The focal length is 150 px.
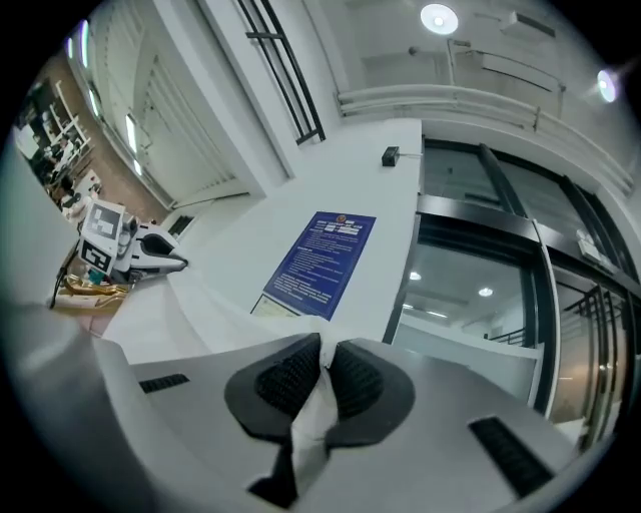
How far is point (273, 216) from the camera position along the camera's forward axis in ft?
2.888

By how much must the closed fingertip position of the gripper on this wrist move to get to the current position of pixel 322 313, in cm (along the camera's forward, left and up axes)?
(33.8, 0.3, -11.0)

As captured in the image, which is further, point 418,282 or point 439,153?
point 439,153

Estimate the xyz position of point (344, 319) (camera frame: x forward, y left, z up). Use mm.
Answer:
(415, -54, -171)

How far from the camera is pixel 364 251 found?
52.5cm

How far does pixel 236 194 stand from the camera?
59.54 inches

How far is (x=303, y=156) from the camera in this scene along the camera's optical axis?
1514mm

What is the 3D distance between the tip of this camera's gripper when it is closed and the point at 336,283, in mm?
384

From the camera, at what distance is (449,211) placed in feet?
2.591

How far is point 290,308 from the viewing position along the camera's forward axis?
0.486 metres

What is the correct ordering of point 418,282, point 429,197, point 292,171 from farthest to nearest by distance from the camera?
point 292,171 → point 429,197 → point 418,282

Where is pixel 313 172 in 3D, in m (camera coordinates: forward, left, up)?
(1.099, 0.089, 0.680)

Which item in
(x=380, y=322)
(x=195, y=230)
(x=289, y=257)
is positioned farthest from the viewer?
(x=195, y=230)

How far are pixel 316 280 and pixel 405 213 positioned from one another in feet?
1.456

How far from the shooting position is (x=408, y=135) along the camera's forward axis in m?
1.110

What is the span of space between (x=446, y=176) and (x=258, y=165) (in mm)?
1884

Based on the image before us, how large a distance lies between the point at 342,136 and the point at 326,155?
667 mm

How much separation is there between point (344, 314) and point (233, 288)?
0.525 m

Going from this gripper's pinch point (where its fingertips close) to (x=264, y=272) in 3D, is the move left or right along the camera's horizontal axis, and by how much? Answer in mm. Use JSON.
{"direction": "left", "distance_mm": 252}

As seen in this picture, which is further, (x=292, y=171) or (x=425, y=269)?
(x=292, y=171)

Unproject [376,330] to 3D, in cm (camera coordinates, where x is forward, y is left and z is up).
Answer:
(37.5, -13.6, -19.0)

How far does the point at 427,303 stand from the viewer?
2.318 feet

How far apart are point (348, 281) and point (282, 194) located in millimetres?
865

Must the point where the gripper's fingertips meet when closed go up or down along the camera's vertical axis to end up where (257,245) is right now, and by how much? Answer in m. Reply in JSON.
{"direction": "up", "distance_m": 0.122}

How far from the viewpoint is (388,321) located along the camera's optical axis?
1.249ft

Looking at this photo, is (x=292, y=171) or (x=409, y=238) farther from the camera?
(x=292, y=171)

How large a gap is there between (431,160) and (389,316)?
7.204 ft
